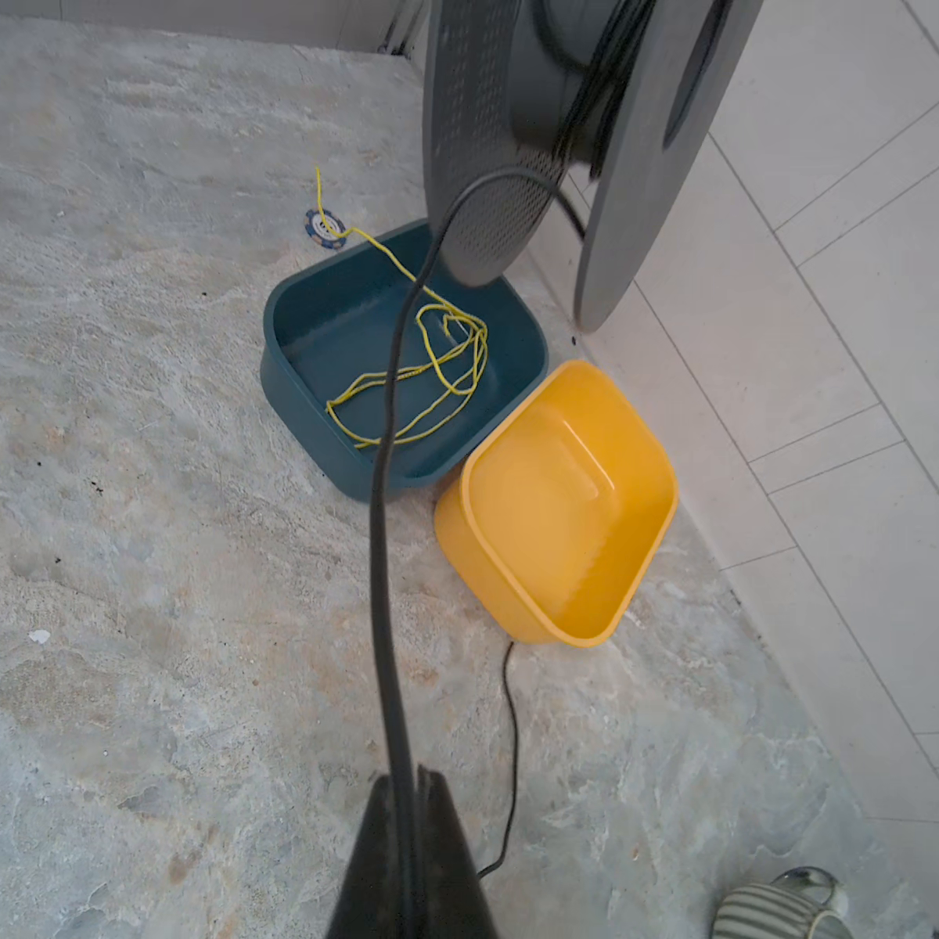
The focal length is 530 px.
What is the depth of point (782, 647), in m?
0.613
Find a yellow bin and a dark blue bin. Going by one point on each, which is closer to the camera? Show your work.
Yellow bin: pixel (556, 510), depth ~ 49.8 cm
Dark blue bin: pixel (326, 324), depth ~ 43.2 cm
Comparison: 43.2 < 49.8
Answer: dark blue bin
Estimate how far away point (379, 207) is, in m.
0.525
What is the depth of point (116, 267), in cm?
37.1
